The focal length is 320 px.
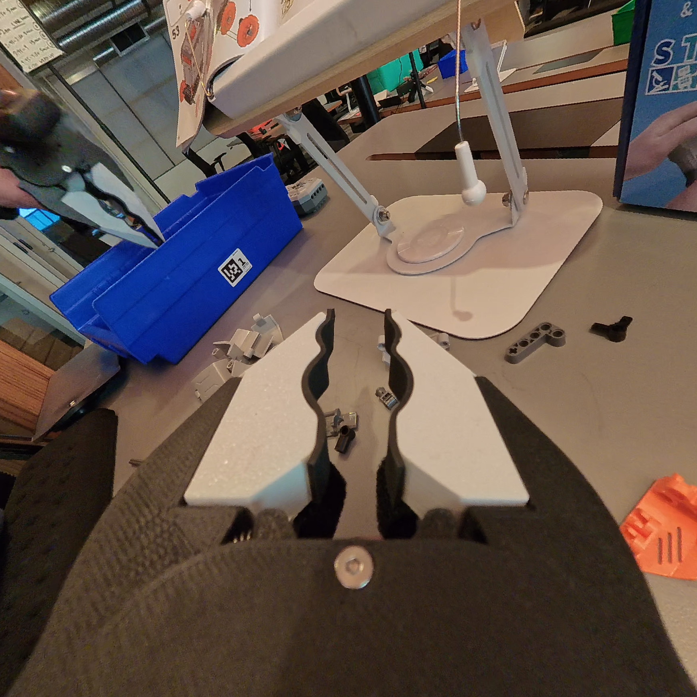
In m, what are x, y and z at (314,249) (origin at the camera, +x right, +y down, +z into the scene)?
(-0.044, -0.129, 0.417)

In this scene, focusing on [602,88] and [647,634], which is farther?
[602,88]

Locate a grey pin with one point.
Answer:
(386,398)

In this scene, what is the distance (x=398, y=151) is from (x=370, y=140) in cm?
15.3

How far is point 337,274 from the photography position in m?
0.342

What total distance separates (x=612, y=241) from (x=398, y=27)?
184 millimetres

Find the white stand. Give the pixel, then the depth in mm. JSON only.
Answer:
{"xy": [494, 258], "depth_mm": 247}

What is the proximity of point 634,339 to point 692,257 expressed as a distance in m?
0.068

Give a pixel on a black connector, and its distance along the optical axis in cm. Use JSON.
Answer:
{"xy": [611, 327], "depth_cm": 16.6}

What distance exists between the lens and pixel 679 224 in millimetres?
195

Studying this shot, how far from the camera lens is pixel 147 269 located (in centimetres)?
32.3

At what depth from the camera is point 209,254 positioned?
1.223 ft

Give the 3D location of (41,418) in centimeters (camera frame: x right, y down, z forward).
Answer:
(-36.5, 8.2, 39.9)

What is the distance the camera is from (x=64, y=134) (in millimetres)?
355

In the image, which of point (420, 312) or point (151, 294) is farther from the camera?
point (151, 294)

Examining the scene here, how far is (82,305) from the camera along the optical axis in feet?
1.462

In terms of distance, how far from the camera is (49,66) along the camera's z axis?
1723 mm

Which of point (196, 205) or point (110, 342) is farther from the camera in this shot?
point (196, 205)

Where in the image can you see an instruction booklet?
[206, 41]

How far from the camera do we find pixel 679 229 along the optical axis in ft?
0.634

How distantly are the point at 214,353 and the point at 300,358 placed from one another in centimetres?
25.4

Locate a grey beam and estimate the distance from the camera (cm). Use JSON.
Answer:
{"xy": [534, 342], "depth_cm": 18.1}

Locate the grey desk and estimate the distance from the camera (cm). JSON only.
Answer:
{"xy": [598, 396], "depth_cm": 15.5}
